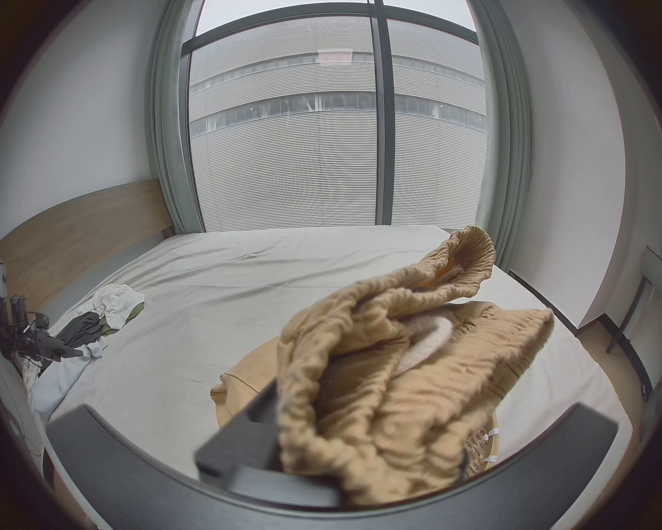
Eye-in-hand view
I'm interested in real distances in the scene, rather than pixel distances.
The direct distance between the spot at <255, 321> and the spot at <307, 231> works out to 703 millimeters.
The depth of the spot at <323, 122> is 949 millimeters.
The distance from the spot at <323, 122> to the spot at <449, 229> is 1110 millimeters.
Measured from the camera, the spot at <255, 321> is 383 millimeters away.
The 3D distance between the spot at <221, 133> and the spot at <472, 215> comes to 1865 millimeters.
The camera sees the spot at <221, 133> at a depth of 955 millimeters.
